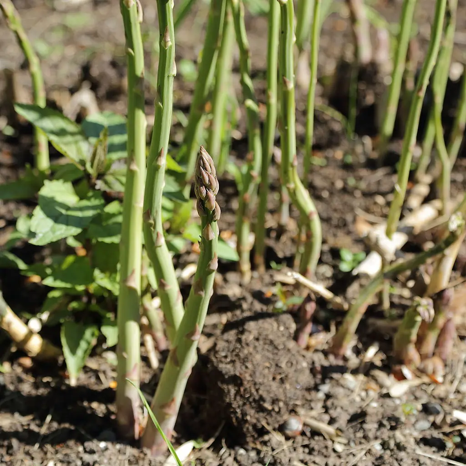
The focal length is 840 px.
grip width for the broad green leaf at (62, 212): 36 mm
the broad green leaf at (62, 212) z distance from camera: 487 mm
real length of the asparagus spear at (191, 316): 164 mm
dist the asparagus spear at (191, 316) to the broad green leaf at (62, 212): 101 mm
